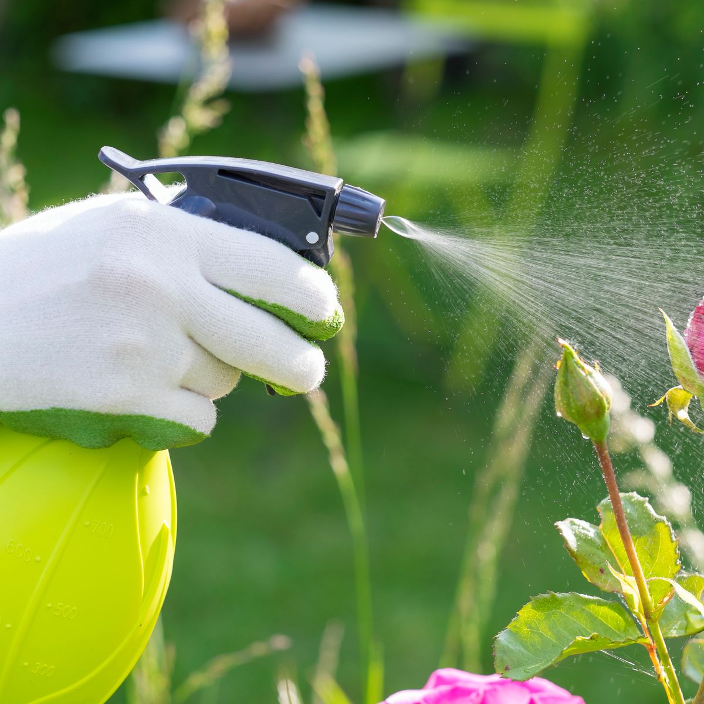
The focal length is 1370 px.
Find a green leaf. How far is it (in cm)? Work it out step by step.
Location: (560, 633)
Opposite edges: (494, 650), (629, 615)
Size in pixels = √((629 - 494)² + (650 - 615)²) = 139 px
Actual size ≈ 5.6 cm
Depth = focal length × actual size / size in pixels = 1370 × 5.6 / 139 = 55.2 cm
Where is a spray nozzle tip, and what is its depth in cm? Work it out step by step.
Location: (358, 212)
Opposite edges: (332, 222), (385, 202)
Size in pixels = √((385 - 332)² + (222 - 202)²) = 57 px
Actual size ≈ 2.6 cm
Depth = focal length × actual size / size in pixels = 1370 × 2.6 / 57 = 62.5 cm
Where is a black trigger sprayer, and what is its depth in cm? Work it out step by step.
Location: (260, 199)
Opposite edges: (98, 157), (379, 224)
Size in pixels = √((379 - 98)² + (224 - 157)²) = 289 px
Actual size ≈ 13.5 cm
Depth = focal length × actual size / size in pixels = 1370 × 13.5 / 289 = 64.0 cm
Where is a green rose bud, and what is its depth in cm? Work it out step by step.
Location: (582, 395)
Opposite edges: (561, 340), (599, 441)
Size in pixels = √((599 - 561)² + (441 - 340)²) = 108 px
Actual size ≈ 4.1 cm
Depth = focal length × actual size / size in pixels = 1370 × 4.1 / 108 = 52.0 cm
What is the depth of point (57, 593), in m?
0.62
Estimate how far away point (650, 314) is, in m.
0.72
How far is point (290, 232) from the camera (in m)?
0.64
